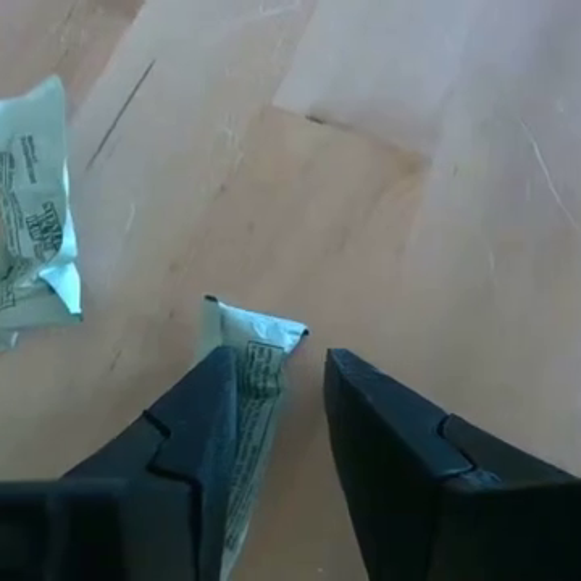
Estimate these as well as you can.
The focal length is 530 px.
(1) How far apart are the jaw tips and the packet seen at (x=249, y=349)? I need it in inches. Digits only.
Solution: 0.5
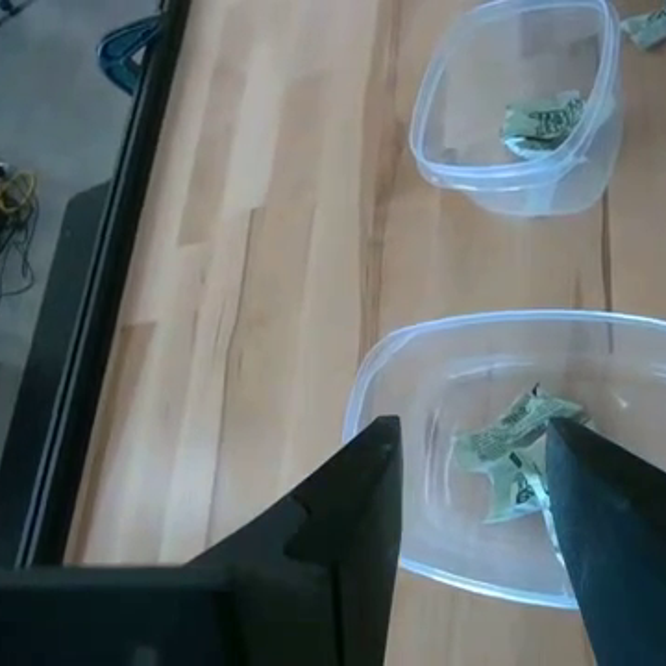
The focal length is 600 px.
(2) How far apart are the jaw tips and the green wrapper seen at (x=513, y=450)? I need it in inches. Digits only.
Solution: 5.2
